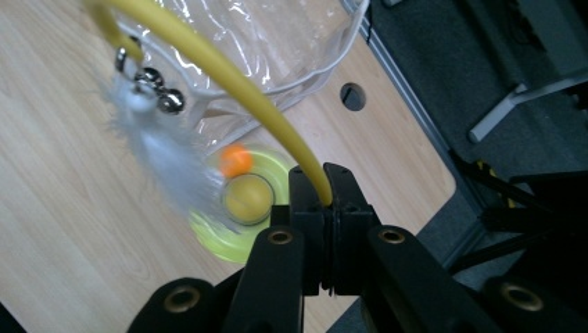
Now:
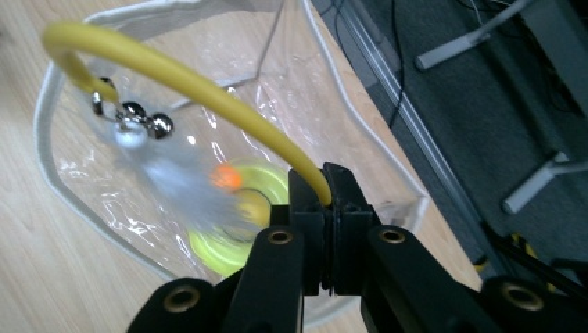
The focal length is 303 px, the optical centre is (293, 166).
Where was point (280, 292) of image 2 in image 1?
on the gripper
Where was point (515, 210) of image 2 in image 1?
[479, 138]
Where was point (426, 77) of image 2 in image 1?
[394, 13]
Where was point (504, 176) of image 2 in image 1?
[469, 108]
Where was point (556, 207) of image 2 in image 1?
[517, 135]
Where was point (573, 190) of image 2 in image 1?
[531, 120]
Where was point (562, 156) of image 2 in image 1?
[522, 87]
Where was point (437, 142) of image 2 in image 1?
[406, 77]
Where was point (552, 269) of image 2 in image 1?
[511, 186]
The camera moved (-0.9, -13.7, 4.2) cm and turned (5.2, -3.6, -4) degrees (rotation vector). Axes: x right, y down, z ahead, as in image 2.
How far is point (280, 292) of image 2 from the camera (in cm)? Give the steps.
In image 1: it moves with the camera, so can't triangulate
Depth ≈ 5.5 cm
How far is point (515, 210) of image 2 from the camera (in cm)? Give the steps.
In image 1: (479, 138)
Lens distortion: small
Corrected for the turn = (479, 138) rotated by (-5.2, 3.6, 4) degrees = (506, 179)
Shift in y = 179 - 210 = -31 px
Pixels from centre = 179 - 166 = 13 px
Depth = (focal length · move down - pixels from centre · move ahead) / shift = (303 · (-13.7) - 13 · 4.2) / (-31) = (-4151.1 - 54.6) / (-31) = -4205.7 / (-31) = 135.7 cm
